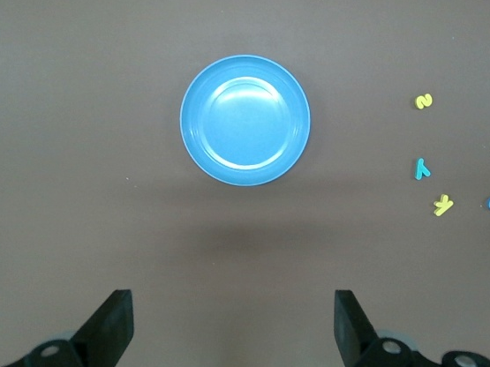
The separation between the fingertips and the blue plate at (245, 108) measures 15.7 in.
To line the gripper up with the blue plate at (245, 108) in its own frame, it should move 0.3 in left and 4.8 in up.
